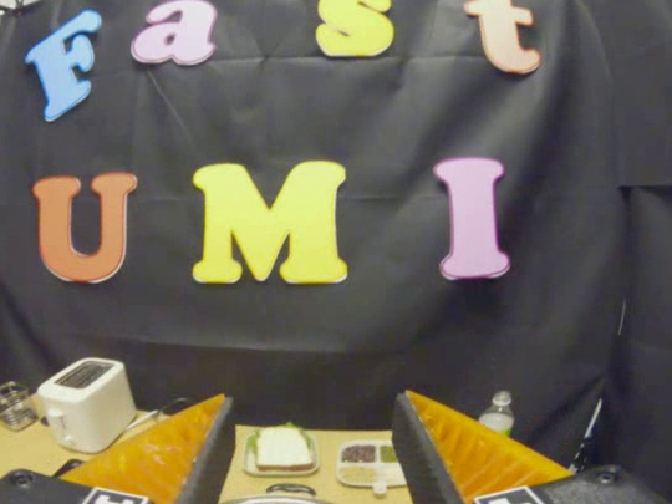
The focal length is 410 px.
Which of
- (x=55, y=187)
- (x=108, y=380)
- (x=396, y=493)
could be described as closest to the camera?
(x=396, y=493)

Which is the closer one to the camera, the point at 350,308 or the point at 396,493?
the point at 396,493

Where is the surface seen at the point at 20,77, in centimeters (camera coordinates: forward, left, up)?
(84.5, 97.3, 61.8)

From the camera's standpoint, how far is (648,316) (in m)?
0.757

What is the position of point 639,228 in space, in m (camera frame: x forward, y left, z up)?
(0.816, -0.782, 0.063)

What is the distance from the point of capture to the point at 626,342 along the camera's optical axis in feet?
2.736

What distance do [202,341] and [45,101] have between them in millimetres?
907

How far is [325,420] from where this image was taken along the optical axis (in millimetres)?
943

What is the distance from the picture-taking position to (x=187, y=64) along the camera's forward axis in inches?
35.66

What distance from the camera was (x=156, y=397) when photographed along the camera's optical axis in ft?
3.037

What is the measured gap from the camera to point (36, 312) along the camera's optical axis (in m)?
0.885

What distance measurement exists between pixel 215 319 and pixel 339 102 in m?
0.670

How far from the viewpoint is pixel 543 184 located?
0.909 meters

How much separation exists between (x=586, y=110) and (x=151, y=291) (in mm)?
1279

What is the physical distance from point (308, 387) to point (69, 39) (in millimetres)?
1358

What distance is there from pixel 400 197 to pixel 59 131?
943mm

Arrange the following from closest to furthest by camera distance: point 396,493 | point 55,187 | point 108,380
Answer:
1. point 396,493
2. point 108,380
3. point 55,187

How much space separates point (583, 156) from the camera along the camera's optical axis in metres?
0.902

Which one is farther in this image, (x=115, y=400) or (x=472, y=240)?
(x=472, y=240)

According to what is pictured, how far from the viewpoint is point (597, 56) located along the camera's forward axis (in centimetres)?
86.9

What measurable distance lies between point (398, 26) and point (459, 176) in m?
0.489

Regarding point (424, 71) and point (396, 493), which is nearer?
point (396, 493)

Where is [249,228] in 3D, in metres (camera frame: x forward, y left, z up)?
(0.931, 0.204, 0.063)
